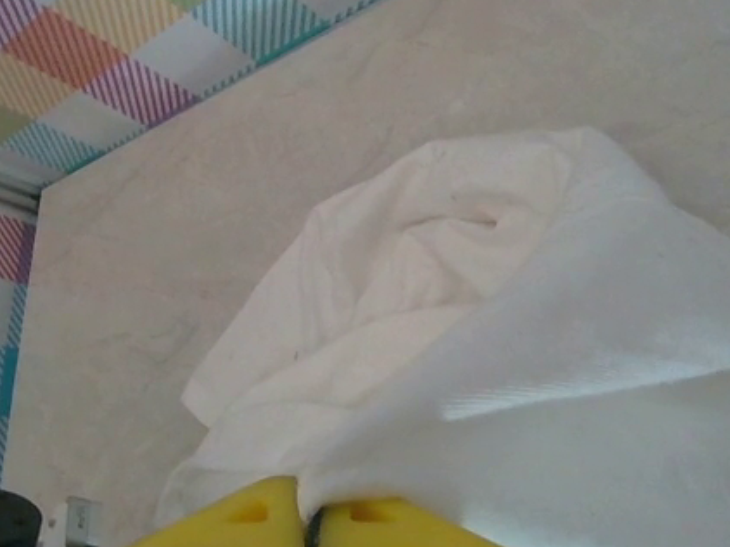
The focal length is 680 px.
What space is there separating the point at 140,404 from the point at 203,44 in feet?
1.116

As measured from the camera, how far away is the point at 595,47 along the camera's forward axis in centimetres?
43.1

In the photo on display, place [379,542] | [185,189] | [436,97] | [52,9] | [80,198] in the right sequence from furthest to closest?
1. [80,198]
2. [185,189]
3. [52,9]
4. [436,97]
5. [379,542]

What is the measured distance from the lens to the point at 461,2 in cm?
50.4

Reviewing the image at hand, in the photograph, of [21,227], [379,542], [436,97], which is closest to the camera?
[379,542]

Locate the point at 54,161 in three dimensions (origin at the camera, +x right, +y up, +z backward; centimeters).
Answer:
(-38.8, 13.9, -81.2)

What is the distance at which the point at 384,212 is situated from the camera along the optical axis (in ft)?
1.541

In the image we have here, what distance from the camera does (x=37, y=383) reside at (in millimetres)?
728

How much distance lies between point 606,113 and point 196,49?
388 mm

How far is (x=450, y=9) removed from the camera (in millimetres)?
509

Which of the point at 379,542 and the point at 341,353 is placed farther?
the point at 341,353

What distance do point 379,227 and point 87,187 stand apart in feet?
1.488

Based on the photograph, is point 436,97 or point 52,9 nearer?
point 436,97

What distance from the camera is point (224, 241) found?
0.597 meters

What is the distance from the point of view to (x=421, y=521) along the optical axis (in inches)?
3.08

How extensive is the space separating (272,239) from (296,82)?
0.145 metres

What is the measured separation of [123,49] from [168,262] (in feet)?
0.679

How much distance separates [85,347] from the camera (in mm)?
689

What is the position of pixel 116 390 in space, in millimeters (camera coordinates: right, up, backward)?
(-239, -113, -636)

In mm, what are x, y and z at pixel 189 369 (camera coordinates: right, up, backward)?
(-153, -84, -582)

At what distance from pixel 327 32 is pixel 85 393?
1.398ft

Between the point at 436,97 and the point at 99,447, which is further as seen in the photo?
the point at 99,447

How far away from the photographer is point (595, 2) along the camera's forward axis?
1.440 feet
